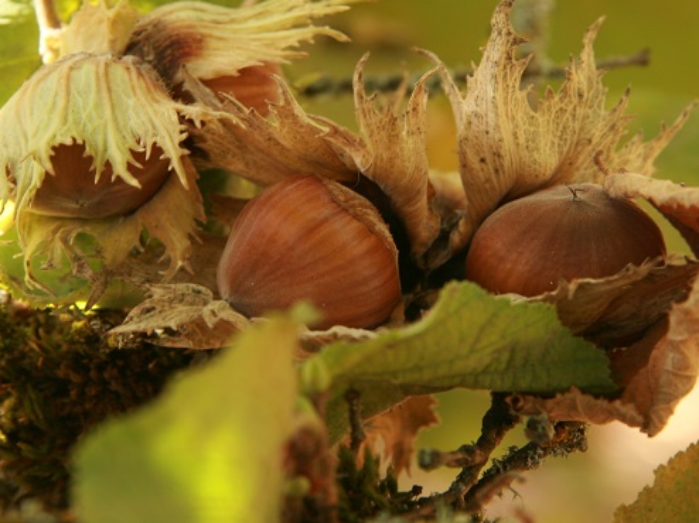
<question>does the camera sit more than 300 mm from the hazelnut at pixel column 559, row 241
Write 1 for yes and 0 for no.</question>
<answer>0</answer>
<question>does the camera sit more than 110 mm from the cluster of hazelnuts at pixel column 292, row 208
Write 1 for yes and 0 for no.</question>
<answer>1</answer>
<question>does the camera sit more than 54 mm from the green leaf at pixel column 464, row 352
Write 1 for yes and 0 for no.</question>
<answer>1</answer>
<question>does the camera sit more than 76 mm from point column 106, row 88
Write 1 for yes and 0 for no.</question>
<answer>1</answer>
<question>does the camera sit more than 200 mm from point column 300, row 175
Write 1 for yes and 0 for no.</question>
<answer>0</answer>
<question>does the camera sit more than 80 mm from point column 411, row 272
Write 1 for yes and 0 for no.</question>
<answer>1</answer>
